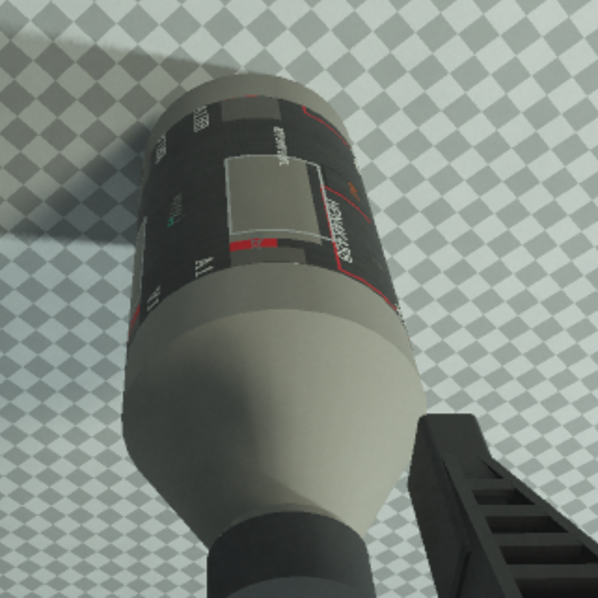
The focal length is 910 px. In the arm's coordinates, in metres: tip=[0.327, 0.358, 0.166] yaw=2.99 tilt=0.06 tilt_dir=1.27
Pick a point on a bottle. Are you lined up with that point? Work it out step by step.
Bottle: at (265, 341)
Spot straight below the gripper: (188, 25)
Error right in the image ≈ 0.015 m
Error up in the image ≈ -0.018 m
Image right, in the arm's axes = (cos(yaw), sin(yaw)) = (cos(2.99), sin(2.99)) = (-0.989, 0.151)
Image up, in the arm's axes = (-sin(yaw), cos(yaw)) = (-0.151, -0.989)
Move = error right × image right + error up × image up = 0.015 × (-0.989, 0.151) + (-0.018) × (-0.151, -0.989) = (-0.012, 0.020) m
Goal = tip + move = (0.327, 0.358) + (-0.012, 0.020) = (0.315, 0.378) m
Distance to move = √((-0.012)² + 0.020²) = 0.023 m
Lined up (within 0.02 m)? 0.023 ≥ 0.02, so no
